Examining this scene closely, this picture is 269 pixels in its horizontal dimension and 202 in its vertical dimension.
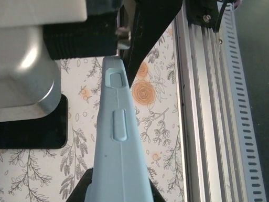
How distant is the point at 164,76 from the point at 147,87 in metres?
0.040

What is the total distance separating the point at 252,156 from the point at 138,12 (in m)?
0.380

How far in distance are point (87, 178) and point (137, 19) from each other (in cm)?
7.4

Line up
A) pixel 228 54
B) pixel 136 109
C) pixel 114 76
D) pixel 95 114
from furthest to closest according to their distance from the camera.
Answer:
pixel 228 54, pixel 136 109, pixel 95 114, pixel 114 76

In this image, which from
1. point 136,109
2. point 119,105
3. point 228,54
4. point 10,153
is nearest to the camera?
point 119,105

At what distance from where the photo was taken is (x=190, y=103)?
1.249 feet

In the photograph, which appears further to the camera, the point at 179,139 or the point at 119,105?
the point at 179,139

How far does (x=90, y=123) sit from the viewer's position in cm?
30.0

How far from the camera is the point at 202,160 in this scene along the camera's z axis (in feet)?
1.187

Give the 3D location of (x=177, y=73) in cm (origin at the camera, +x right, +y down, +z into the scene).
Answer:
(7.1, -4.7, 39.1)

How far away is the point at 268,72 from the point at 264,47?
6.0cm

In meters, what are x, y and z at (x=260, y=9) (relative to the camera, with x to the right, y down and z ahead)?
(0.284, -0.207, 0.543)

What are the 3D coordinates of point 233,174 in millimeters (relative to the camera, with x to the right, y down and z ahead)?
(153, 114, 372)

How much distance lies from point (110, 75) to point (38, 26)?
0.211 feet

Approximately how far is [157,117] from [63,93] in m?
0.144

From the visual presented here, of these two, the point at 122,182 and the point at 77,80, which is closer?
the point at 122,182

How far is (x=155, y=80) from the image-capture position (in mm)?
367

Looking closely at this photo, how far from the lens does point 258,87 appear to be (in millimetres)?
461

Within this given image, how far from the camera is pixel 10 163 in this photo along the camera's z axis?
9.66 inches

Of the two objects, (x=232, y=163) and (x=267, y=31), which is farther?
(x=267, y=31)

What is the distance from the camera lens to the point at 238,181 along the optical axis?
14.72 inches

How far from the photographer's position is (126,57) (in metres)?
0.136

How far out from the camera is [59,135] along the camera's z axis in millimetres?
272
